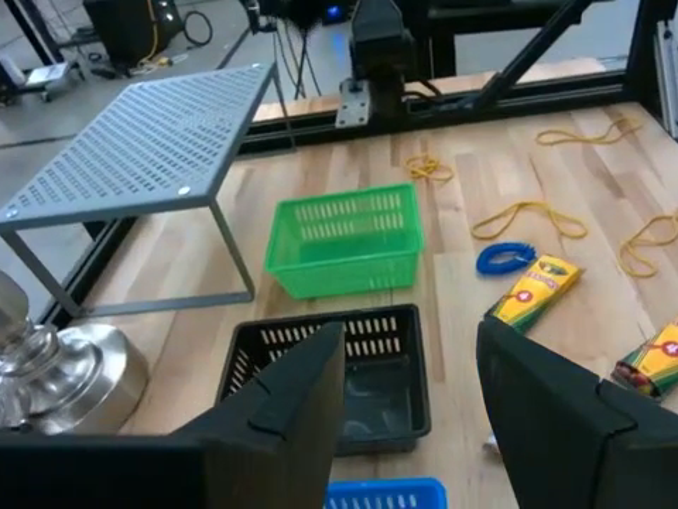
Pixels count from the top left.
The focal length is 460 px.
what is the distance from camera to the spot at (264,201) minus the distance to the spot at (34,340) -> 25.0 cm
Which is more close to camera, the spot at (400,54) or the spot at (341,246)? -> the spot at (341,246)
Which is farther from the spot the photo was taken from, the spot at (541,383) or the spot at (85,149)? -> the spot at (85,149)
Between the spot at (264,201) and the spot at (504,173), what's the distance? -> 31.8 cm
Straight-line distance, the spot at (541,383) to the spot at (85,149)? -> 57.4 cm
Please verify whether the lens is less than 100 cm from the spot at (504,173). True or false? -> true
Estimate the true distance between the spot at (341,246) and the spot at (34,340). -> 29.4 cm
